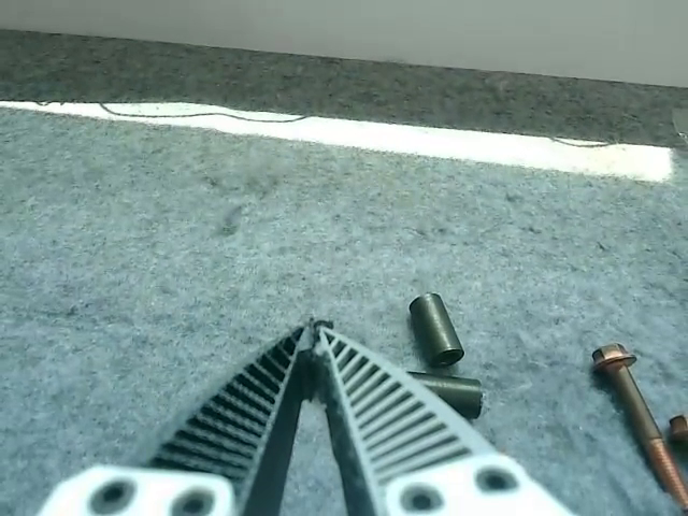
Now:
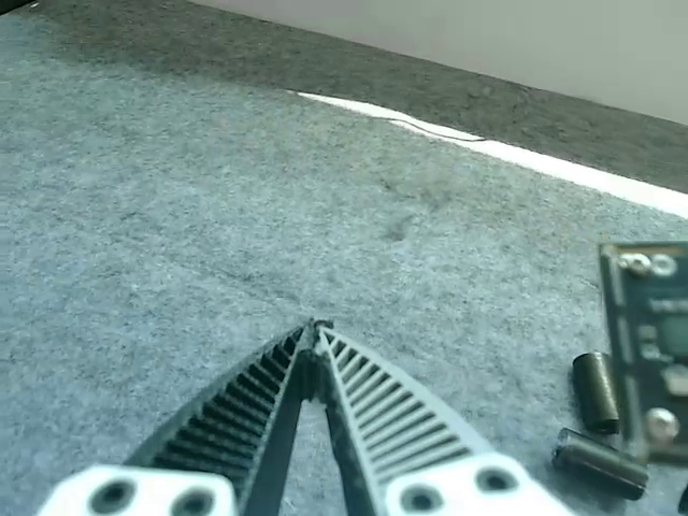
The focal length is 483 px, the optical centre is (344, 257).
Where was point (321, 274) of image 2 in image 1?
[153, 288]
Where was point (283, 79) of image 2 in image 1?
[84, 92]
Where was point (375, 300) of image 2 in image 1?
[214, 300]
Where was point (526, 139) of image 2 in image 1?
[343, 109]
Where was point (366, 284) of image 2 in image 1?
[202, 286]
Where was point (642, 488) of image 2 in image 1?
[481, 405]
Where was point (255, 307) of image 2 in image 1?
[84, 341]
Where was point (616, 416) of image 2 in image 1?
[449, 347]
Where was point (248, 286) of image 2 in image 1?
[73, 320]
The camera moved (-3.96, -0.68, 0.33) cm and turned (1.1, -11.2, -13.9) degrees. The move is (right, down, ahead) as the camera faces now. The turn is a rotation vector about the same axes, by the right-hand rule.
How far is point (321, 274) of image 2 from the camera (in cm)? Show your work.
Same point in image 1: (153, 288)
Lens distortion: small
Corrected for the turn = (153, 288) rotated by (-1.1, 11.2, 13.9) degrees = (252, 262)
Disparity in x = 252 - 321 = -69 px
Pixels from centre = 252 - 344 = -92 px
Depth = (focal length · move right - pixels from centre · move ahead) / disparity = (483 · (-3.96) - (-92) · 0.33) / (-69) = (-1912.68 - (-30.36)) / (-69) = -1882.32 / (-69) = 27.3 cm
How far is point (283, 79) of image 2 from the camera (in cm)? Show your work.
Same point in image 1: (84, 92)
Lens distortion: small
Corrected for the turn = (84, 92) rotated by (-1.1, 11.2, 13.9) degrees = (237, 71)
Disparity in x = 237 - 283 = -46 px
Pixels from centre = 237 - 344 = -107 px
Depth = (focal length · move right - pixels from centre · move ahead) / disparity = (483 · (-3.96) - (-107) · 0.33) / (-46) = (-1912.68 - (-35.31)) / (-46) = -1877.37 / (-46) = 40.8 cm
